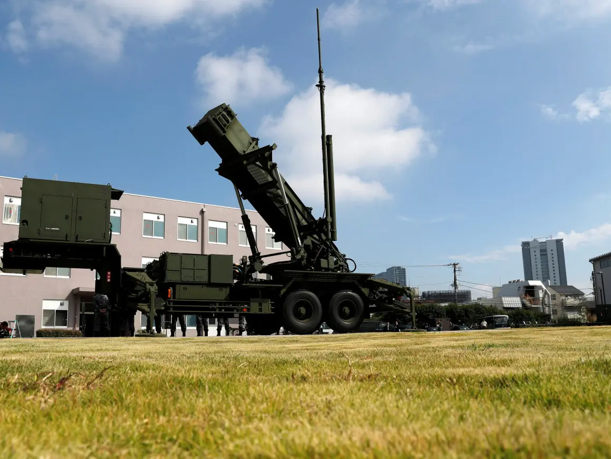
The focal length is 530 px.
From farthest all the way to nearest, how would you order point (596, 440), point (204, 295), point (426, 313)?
point (426, 313) > point (204, 295) > point (596, 440)

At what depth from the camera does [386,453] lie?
129 cm

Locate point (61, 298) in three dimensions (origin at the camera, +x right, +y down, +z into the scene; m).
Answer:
(-15.43, 4.33, 33.65)

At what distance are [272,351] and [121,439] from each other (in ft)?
15.6

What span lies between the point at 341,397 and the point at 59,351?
16.4 feet

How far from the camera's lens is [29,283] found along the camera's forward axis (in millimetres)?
32541

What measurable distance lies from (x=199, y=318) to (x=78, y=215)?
7244mm

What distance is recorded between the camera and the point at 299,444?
1.40 meters

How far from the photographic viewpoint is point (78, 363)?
162 inches

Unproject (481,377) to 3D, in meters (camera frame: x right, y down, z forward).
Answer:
(0.97, 0.81, 2.95)

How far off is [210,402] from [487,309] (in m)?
67.5

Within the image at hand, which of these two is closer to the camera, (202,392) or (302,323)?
(202,392)

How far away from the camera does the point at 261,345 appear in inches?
303

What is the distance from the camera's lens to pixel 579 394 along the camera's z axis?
2.17m

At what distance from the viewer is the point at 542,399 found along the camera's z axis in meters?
2.13

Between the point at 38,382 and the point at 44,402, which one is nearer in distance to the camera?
the point at 44,402

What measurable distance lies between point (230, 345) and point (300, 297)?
829cm

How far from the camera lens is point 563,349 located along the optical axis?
5506 mm

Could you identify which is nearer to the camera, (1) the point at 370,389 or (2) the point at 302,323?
(1) the point at 370,389

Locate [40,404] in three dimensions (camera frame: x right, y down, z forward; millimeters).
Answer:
(-1072, 708, 2147)

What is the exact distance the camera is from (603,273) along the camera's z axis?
5954cm

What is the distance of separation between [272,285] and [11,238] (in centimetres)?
2415

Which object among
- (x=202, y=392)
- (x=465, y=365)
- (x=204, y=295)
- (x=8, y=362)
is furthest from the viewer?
(x=204, y=295)
